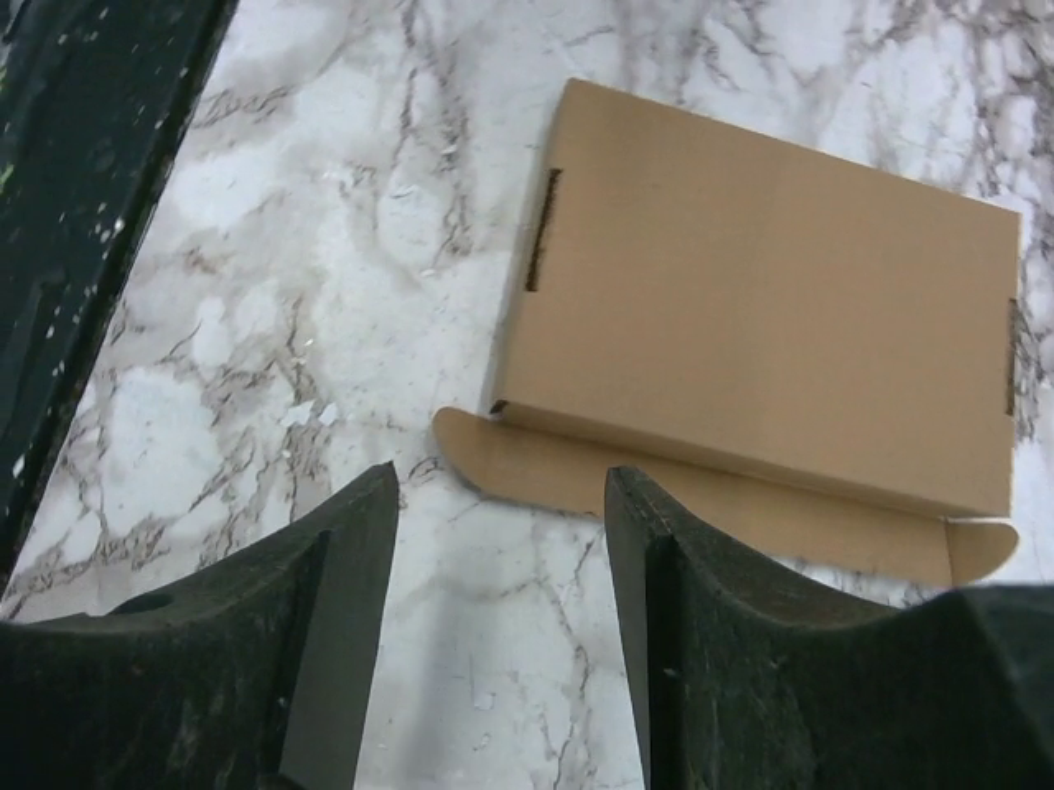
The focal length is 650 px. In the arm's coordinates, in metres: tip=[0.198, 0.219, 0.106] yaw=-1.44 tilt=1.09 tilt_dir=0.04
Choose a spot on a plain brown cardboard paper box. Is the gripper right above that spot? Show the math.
Plain brown cardboard paper box: at (755, 320)
Going straight down, the gripper lands at: (459, 497)
Offset right in the image ~ 0.105 m
Offset up in the image ~ 0.064 m
Image right, in the arm's axes = (cos(yaw), sin(yaw)) = (cos(-1.44), sin(-1.44)) = (0.130, -0.991)
Image up, in the arm's axes = (-sin(yaw), cos(yaw)) = (0.991, 0.130)
Move = offset right * image right + offset up * image up = 0.105 * (0.130, -0.991) + 0.064 * (0.991, 0.130) = (0.077, -0.096) m
New position = tip + move = (0.198, 0.219) + (0.077, -0.096) = (0.275, 0.123) m
Length of the move = sqrt(0.077**2 + (-0.096)**2) = 0.123 m
Lined up (within 0.02 m)? 0.123 >= 0.02, so no
